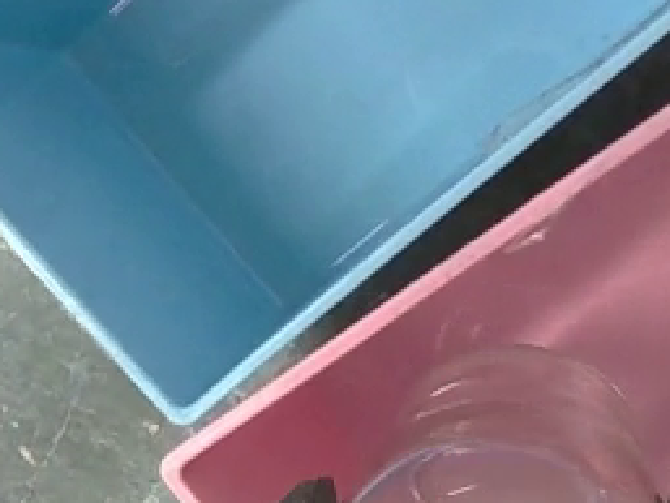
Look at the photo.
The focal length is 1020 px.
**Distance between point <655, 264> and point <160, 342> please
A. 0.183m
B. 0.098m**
B

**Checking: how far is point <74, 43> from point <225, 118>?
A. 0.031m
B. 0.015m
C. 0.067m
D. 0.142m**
A

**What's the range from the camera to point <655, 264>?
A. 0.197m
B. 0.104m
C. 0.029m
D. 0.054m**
A

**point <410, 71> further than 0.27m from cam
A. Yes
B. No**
B

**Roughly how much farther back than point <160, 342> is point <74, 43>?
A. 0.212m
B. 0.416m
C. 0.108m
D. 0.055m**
D

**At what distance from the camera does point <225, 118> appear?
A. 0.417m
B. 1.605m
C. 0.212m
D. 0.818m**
C

